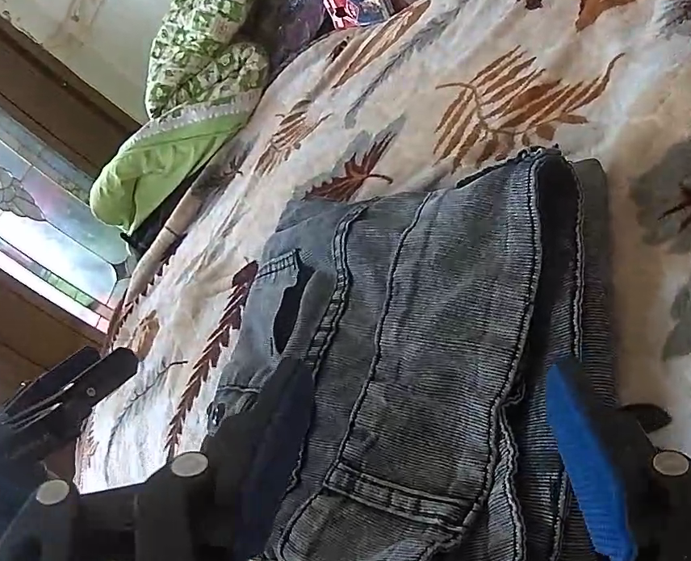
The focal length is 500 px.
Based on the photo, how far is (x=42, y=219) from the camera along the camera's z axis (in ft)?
3.689

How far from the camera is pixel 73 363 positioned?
0.341 m

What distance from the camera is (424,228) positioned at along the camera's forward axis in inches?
8.83

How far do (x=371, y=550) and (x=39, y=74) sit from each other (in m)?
1.508

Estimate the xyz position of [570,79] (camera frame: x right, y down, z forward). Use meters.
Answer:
(0.147, -0.133, 0.285)

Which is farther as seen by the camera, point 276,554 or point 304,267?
point 304,267

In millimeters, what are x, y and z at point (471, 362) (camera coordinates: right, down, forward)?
(49, 33, 189)

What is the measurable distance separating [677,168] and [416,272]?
12.7cm

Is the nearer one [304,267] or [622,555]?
[622,555]

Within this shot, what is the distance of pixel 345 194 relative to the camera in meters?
0.429

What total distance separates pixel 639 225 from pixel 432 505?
144 millimetres

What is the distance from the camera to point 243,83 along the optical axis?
2.520 ft

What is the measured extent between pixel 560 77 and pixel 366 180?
0.598 ft

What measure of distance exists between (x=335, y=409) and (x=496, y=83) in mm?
273

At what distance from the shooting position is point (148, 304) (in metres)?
0.738

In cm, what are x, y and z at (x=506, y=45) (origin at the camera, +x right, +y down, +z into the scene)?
(13.1, -19.7, 36.6)

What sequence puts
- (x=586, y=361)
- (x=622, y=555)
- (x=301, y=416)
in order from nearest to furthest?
1. (x=622, y=555)
2. (x=301, y=416)
3. (x=586, y=361)

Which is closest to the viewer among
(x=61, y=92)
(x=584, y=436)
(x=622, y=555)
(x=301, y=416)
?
(x=622, y=555)

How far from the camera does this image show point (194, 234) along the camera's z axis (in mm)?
748

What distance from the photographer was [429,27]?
501 mm

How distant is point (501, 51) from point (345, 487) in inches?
13.91

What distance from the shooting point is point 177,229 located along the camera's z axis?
793 millimetres
